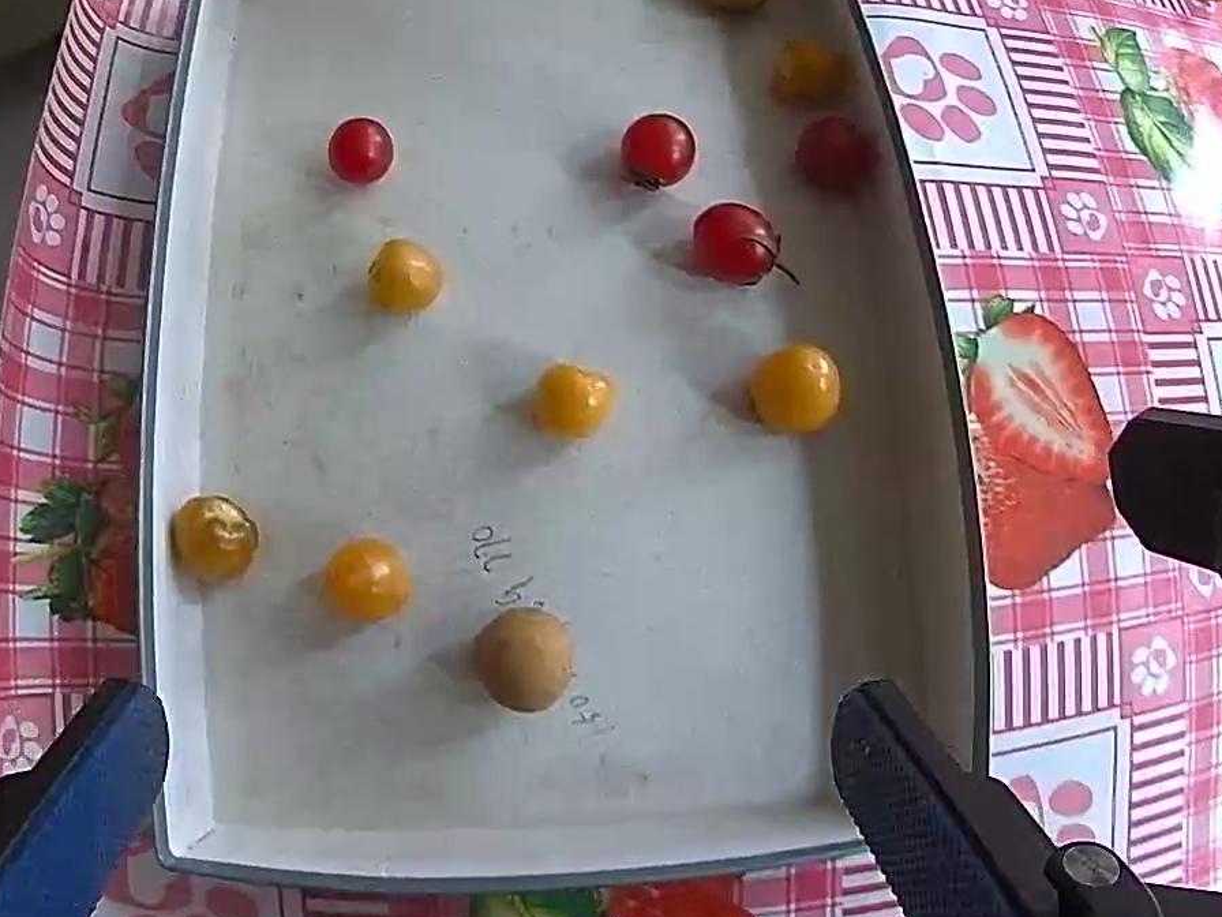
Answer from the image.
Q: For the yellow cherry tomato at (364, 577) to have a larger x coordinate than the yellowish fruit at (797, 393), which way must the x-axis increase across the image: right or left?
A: left
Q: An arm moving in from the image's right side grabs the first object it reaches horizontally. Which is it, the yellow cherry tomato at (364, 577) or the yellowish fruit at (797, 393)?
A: the yellowish fruit
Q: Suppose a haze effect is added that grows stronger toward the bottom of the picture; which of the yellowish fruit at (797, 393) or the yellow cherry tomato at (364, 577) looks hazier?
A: the yellow cherry tomato
